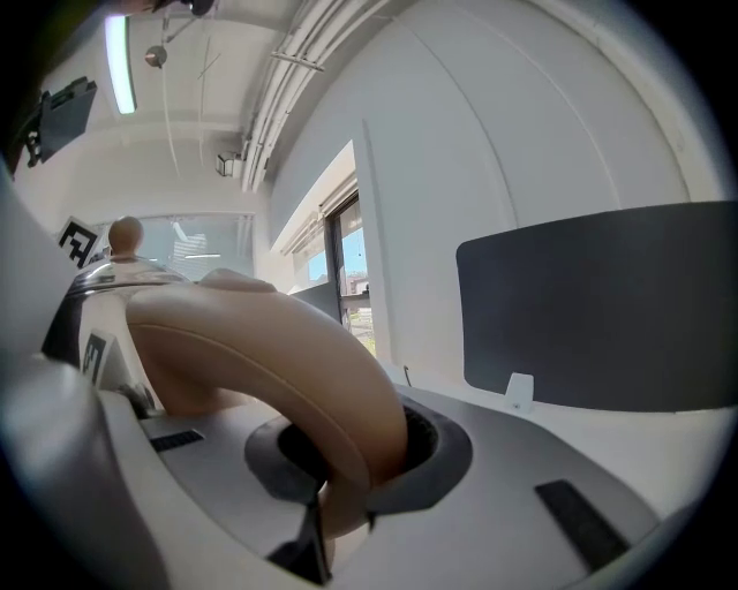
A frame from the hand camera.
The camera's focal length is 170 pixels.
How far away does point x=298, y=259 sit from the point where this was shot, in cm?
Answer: 229.6
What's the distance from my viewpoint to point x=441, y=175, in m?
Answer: 0.470
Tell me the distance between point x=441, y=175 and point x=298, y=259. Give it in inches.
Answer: 85.9
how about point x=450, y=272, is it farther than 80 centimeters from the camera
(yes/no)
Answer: No.
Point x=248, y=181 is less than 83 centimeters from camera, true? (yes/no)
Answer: No.
